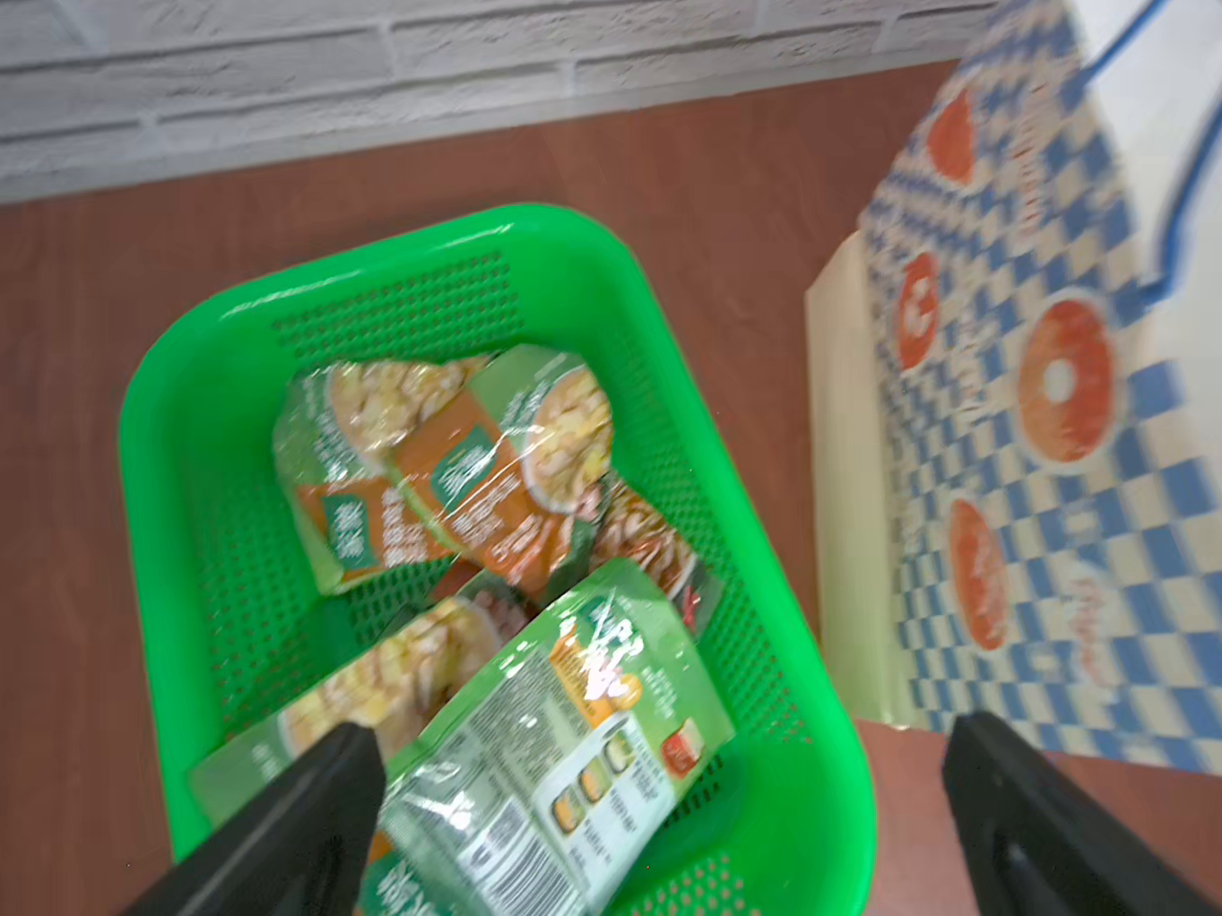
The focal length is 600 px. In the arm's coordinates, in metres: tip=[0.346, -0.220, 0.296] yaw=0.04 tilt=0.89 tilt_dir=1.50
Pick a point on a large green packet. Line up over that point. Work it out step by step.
Large green packet: at (541, 779)
Spot straight below the gripper: (609, 688)
Error right in the image ≈ -0.030 m
Error up in the image ≈ -0.037 m
Image right, in the arm's axes = (cos(yaw), sin(yaw)) = (cos(0.04), sin(0.04)) = (0.999, 0.040)
Image up, in the arm's axes = (-sin(yaw), cos(yaw)) = (-0.040, 0.999)
Move = error right × image right + error up × image up = -0.030 × (0.999, 0.040) + (-0.037) × (-0.040, 0.999) = (-0.028, -0.038) m
Target = tip + move = (0.346, -0.220) + (-0.028, -0.038) = (0.318, -0.258) m
Distance to move = √((-0.028)² + (-0.038)²) = 0.047 m
Already lined up (within 0.02 m)? 0.047 ≥ 0.02, so no
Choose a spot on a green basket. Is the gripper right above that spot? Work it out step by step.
Green basket: at (512, 275)
Spot straight below the gripper: (609, 688)
Error right in the image ≈ -0.069 m
Error up in the image ≈ 0.216 m
Image right, in the arm's axes = (cos(yaw), sin(yaw)) = (cos(0.04), sin(0.04)) = (0.999, 0.040)
Image up, in the arm's axes = (-sin(yaw), cos(yaw)) = (-0.040, 0.999)
Move = error right × image right + error up × image up = -0.069 × (0.999, 0.040) + 0.216 × (-0.040, 0.999) = (-0.078, 0.213) m
Target = tip + move = (0.346, -0.220) + (-0.078, 0.213) = (0.268, -0.007) m
Distance to move = √((-0.078)² + 0.213²) = 0.227 m
Lined up (within 0.02 m)? 0.227 ≥ 0.02, so no
